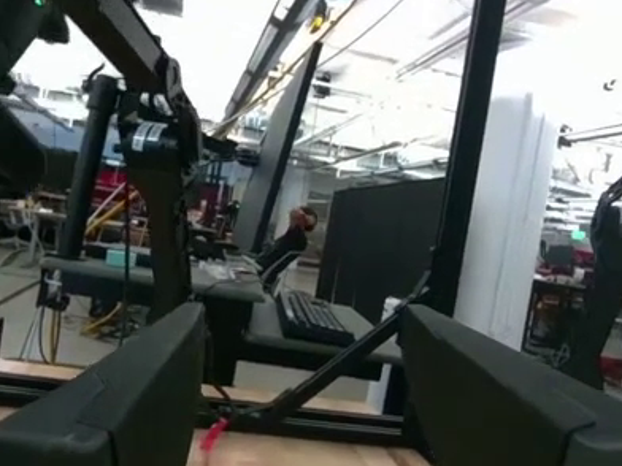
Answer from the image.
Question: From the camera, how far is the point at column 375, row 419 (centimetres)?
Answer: About 80.0 centimetres.

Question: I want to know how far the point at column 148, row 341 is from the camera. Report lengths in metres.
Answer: Around 0.083 metres.

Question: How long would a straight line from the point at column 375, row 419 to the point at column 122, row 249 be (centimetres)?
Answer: Best guess: 63.6 centimetres.

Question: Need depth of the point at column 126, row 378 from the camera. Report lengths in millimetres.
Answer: Estimated at 70 millimetres.

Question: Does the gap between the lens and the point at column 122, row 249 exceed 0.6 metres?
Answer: Yes

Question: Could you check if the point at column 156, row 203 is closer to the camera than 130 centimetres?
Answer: Yes

